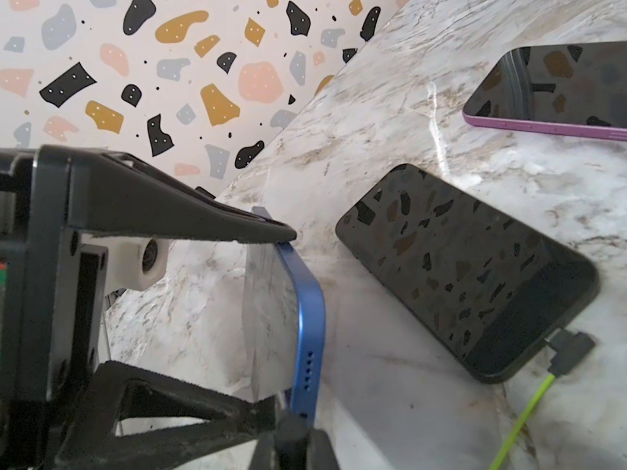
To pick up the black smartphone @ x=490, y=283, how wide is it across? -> 7.0 centimetres
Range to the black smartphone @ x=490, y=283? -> 19.7 centimetres
